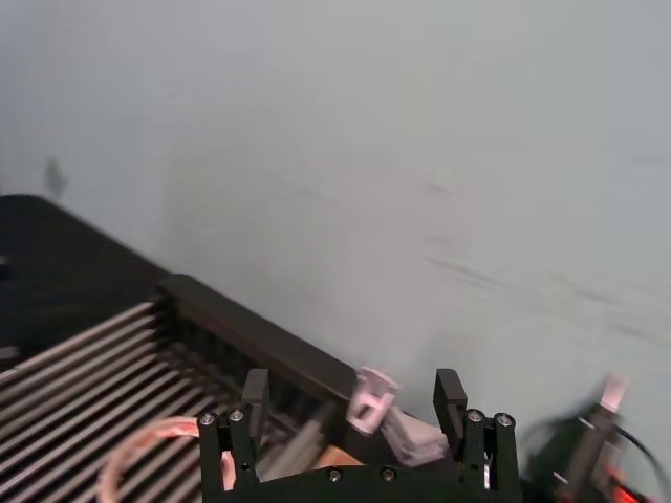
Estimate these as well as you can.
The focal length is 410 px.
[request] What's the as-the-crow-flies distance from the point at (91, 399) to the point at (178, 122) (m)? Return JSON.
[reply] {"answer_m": 0.308}
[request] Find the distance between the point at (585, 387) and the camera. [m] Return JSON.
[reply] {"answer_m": 0.310}
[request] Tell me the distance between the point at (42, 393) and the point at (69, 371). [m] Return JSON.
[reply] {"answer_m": 0.023}
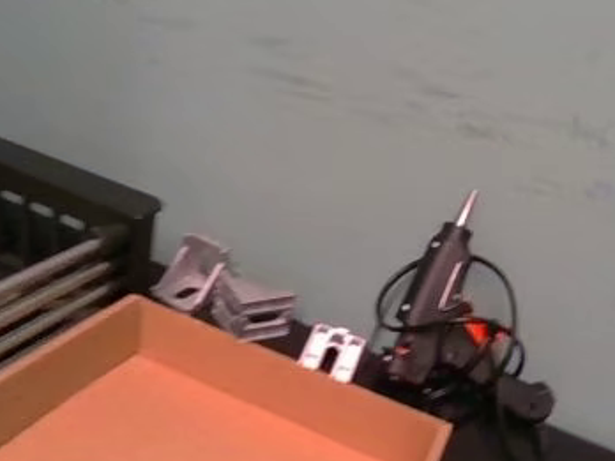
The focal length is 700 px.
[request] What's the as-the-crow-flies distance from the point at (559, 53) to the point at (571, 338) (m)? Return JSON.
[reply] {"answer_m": 0.173}
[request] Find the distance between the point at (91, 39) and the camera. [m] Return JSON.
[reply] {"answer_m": 0.529}
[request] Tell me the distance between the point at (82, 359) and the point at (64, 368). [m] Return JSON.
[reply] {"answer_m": 0.013}
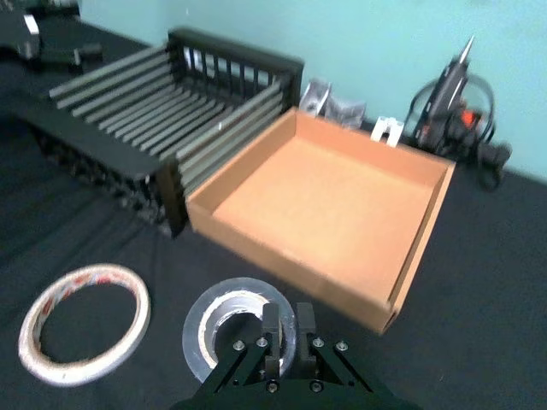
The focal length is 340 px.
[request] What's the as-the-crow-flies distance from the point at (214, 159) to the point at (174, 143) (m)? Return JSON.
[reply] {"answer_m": 0.109}
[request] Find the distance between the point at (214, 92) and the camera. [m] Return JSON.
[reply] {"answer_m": 0.496}
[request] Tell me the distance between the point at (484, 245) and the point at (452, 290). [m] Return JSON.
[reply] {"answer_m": 0.073}
